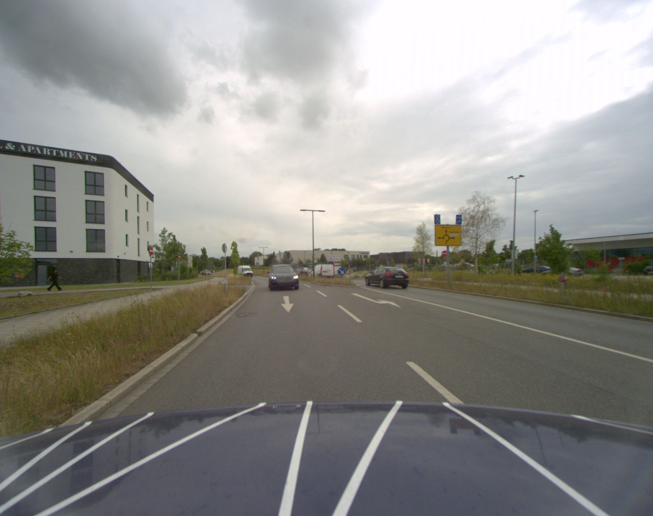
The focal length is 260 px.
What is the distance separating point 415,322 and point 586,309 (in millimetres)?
5747

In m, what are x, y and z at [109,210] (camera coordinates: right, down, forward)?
(-24.57, -5.29, 28.69)

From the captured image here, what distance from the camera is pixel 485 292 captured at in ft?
43.6

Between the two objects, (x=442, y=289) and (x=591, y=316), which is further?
(x=442, y=289)

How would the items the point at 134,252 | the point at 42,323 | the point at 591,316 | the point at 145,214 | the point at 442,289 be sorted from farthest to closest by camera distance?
the point at 145,214 → the point at 134,252 → the point at 442,289 → the point at 591,316 → the point at 42,323

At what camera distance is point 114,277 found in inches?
1131

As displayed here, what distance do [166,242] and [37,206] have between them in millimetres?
12256

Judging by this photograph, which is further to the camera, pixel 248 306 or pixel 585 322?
pixel 248 306

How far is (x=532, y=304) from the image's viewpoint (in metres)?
10.5

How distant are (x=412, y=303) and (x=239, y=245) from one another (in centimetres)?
3610

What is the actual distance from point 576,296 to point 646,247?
57654mm

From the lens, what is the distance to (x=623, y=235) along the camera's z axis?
1856 inches

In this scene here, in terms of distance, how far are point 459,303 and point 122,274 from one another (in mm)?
36095

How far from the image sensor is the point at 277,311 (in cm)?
952

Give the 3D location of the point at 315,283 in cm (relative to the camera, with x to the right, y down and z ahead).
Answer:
(-103, 213, 2196)

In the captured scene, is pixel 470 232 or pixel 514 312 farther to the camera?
pixel 470 232

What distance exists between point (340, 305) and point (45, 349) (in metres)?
8.45

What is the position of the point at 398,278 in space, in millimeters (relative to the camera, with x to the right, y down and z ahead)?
(4306, 1265, 16344)

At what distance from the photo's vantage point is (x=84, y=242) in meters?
27.4

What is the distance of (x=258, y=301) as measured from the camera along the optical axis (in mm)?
12223

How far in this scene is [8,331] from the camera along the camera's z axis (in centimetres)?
611

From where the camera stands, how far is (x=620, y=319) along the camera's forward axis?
7768 millimetres

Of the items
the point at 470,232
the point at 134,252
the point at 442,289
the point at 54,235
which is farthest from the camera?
the point at 134,252
